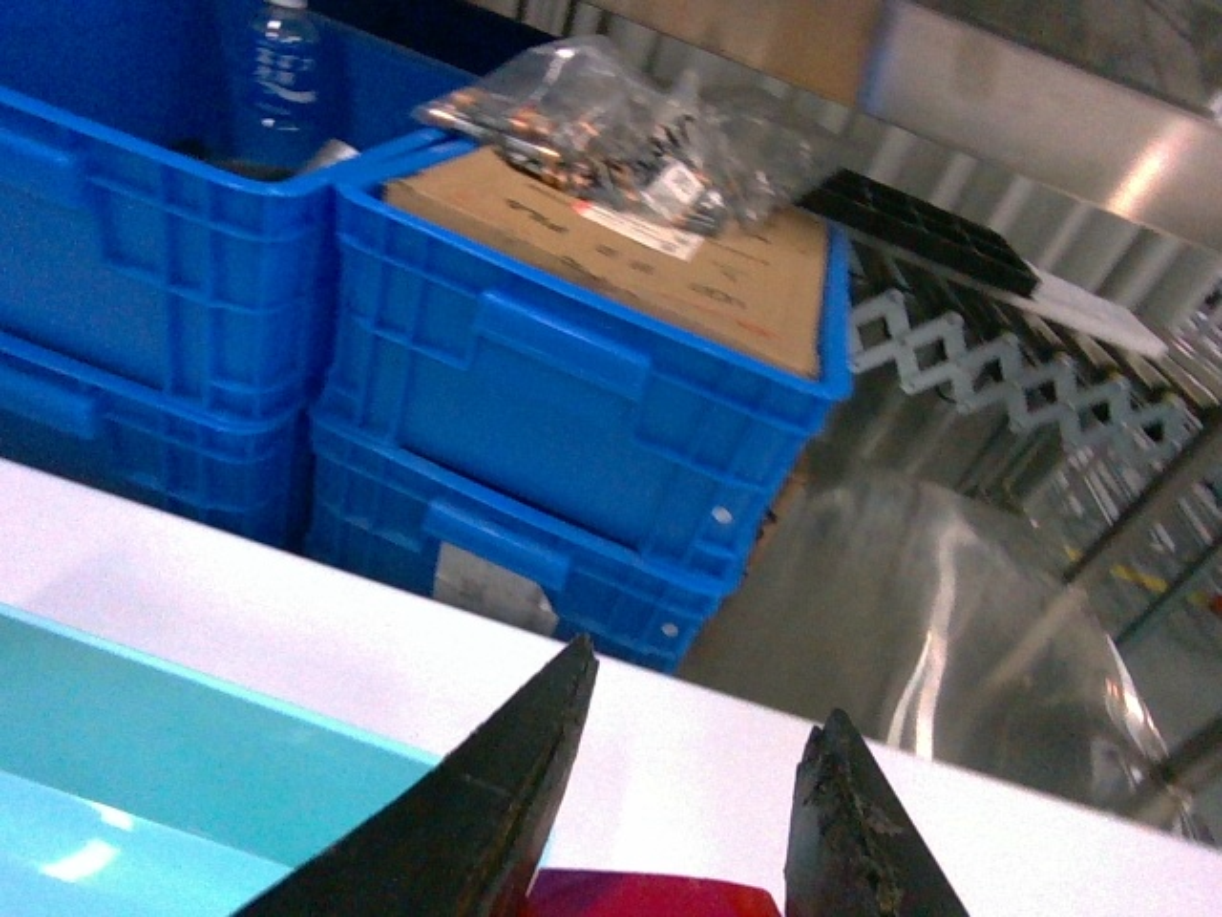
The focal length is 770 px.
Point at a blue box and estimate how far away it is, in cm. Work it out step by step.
Pixel: (388, 507)
Edges: (315, 483), (689, 643)
Span in the image = sqrt((689 - 315)**2 + (643 - 483)**2) = 407 px
Physical span ~ 28.0 cm
Depth = focal length * physical span / span in the image = 770 * 28.0 / 407 = 53.0 cm
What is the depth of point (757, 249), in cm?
62.2
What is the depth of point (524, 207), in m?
0.521
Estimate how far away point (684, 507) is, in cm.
47.7
